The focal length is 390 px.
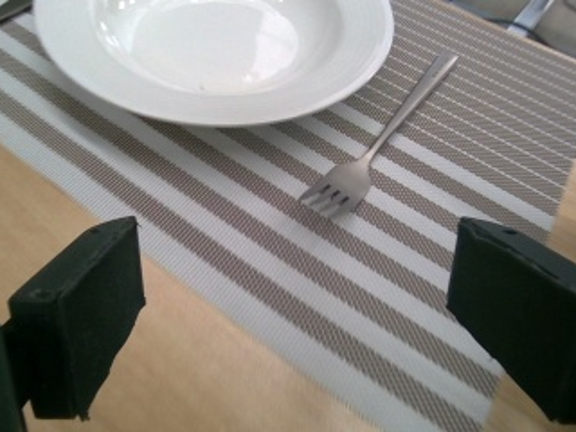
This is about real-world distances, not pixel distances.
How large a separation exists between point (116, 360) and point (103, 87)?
5.06 inches

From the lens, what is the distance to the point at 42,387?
2.49 inches

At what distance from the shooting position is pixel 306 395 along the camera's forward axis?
163mm

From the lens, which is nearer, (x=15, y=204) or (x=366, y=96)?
(x=15, y=204)

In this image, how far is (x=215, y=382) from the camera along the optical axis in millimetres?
160

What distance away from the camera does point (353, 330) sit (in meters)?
0.179

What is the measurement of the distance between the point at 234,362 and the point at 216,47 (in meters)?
0.194

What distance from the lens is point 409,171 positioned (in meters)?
0.229

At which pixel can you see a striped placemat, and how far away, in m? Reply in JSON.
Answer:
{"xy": [240, 234], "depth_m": 0.195}

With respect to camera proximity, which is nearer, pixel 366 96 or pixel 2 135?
pixel 2 135

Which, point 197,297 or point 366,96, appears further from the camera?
point 366,96

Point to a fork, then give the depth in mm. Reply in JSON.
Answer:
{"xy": [369, 153], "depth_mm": 226}

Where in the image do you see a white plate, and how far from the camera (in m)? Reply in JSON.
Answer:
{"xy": [213, 45], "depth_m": 0.252}

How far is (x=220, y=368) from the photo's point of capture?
0.163 metres

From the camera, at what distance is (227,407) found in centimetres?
15.6

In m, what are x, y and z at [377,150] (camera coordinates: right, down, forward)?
(0.051, -0.038, 0.230)

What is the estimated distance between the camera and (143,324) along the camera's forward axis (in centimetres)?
16.6

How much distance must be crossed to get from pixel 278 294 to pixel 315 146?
0.304 feet

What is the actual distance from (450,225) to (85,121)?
0.212m

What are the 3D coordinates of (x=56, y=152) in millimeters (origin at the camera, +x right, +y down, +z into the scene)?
(-126, -35, 204)
